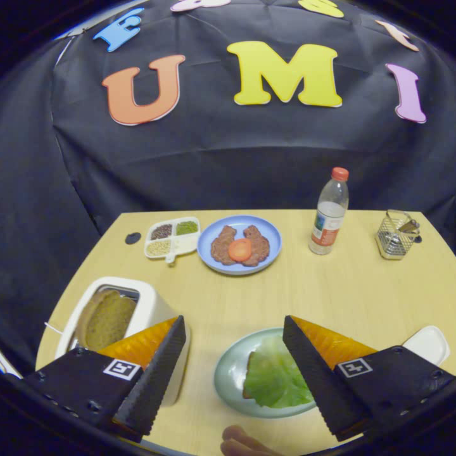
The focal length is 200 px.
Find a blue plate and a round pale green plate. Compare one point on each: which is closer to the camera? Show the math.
Blue plate: at (238, 222), depth ≈ 56.9 cm
Round pale green plate: at (232, 365), depth ≈ 25.9 cm
Compare the depths: 25.9 < 56.9
Closer: round pale green plate
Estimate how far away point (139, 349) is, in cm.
8.8
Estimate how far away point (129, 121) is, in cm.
54.0
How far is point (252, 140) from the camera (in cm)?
61.5
